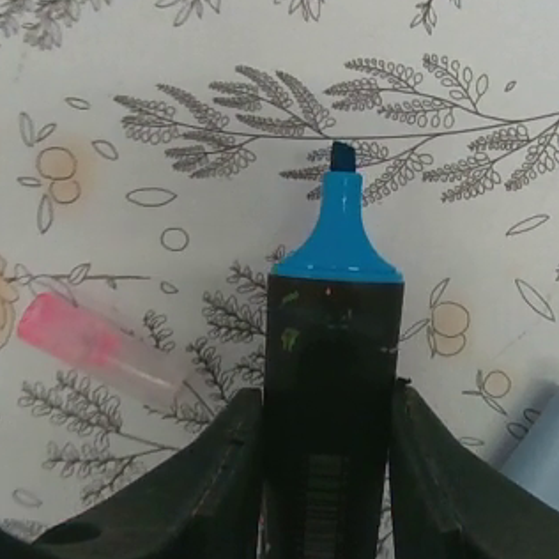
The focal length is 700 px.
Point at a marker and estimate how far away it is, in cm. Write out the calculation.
Position in the image: (336, 292)
Edges: (266, 377), (393, 385)
Apparent size = √((393 - 266)² + (385 - 377)²) = 127 px
True size ≈ 2.5 cm
Distance from the camera = focal length × true size / apparent size = 700 × 2.5 / 127 = 13.8 cm
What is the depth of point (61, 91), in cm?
16.0
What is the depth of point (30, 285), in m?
0.17
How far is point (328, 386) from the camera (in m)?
0.14
